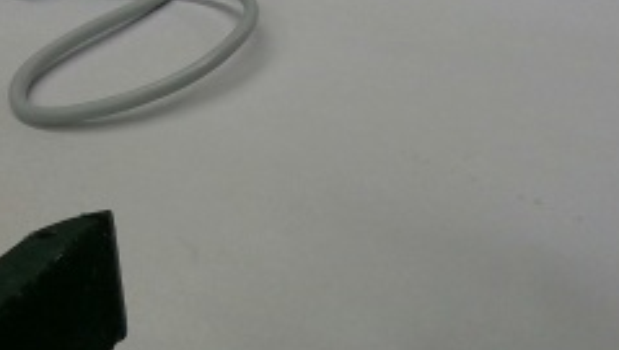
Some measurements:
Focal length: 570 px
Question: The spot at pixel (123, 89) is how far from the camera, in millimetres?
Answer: 259 millimetres.

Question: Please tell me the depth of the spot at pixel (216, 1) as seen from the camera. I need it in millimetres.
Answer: 317 millimetres.

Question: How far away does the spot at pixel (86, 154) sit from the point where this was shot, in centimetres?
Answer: 22.8 centimetres.

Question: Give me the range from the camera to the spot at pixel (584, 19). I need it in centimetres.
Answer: 28.2 centimetres.

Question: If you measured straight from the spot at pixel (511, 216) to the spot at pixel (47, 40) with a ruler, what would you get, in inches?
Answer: 9.7 inches.

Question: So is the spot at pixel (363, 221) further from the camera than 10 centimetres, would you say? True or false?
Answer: True.

